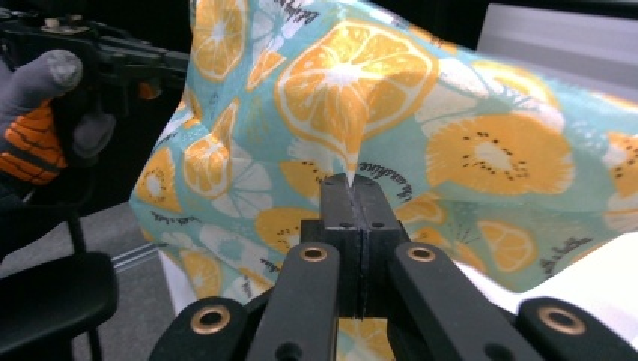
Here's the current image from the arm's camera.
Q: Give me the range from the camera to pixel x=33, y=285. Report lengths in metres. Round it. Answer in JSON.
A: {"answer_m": 0.30}
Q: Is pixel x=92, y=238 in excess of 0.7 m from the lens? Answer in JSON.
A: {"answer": true}
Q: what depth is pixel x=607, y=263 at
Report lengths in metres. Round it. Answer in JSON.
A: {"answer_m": 0.33}
